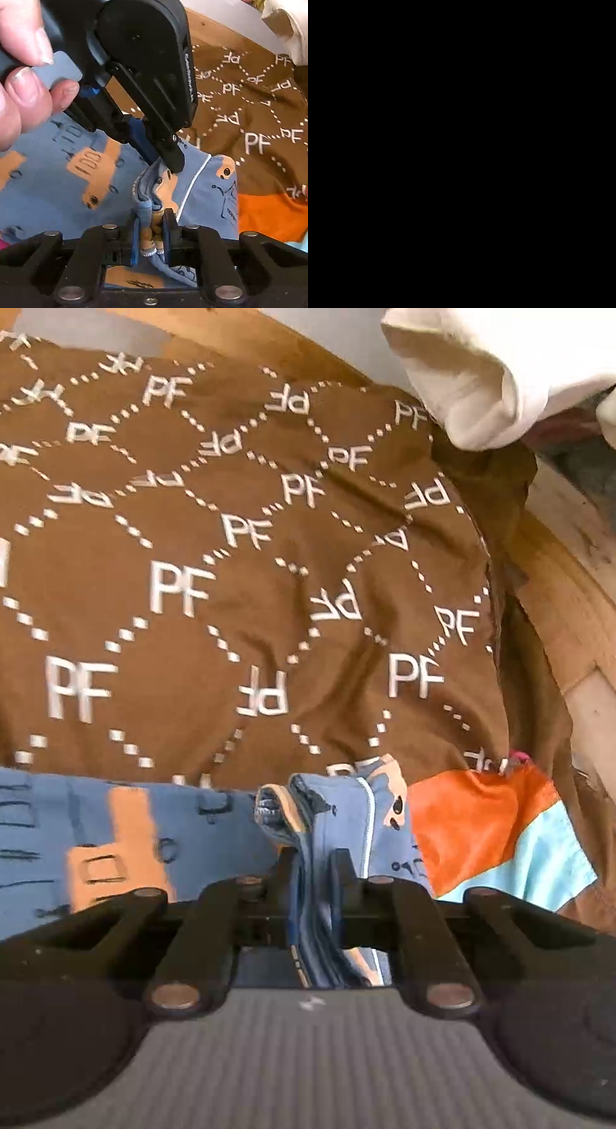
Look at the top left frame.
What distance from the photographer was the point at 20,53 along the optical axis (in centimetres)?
9.7

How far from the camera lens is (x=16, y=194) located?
18.3 centimetres

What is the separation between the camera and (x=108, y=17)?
0.367 ft

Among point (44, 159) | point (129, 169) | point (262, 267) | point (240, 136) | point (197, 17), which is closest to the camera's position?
point (262, 267)

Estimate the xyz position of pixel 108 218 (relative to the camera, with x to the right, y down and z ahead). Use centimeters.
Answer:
(-3.7, 5.2, 20.9)

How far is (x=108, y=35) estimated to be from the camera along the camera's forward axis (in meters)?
0.121

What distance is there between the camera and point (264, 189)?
280 millimetres

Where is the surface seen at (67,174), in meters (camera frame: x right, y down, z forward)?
(-0.076, 0.018, 0.227)

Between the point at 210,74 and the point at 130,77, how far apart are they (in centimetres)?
37.1

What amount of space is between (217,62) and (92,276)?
49.5 centimetres

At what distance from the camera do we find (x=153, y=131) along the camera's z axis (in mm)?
177

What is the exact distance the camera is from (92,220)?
0.652 ft

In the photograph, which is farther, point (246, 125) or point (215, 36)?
point (215, 36)

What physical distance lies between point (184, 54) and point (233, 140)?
0.732ft

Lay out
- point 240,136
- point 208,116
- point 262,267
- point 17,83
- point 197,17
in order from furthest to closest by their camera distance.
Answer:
point 197,17 → point 208,116 → point 240,136 → point 17,83 → point 262,267

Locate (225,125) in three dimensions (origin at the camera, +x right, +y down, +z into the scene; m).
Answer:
(0.092, -0.036, 0.335)

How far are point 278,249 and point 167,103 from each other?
0.331ft

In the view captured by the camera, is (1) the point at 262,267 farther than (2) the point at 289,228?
No

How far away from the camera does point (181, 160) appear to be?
0.657ft

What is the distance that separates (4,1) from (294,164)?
30.1 centimetres

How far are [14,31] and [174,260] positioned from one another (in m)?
0.109

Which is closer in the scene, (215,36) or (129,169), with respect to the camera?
(129,169)

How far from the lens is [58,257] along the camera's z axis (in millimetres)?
79
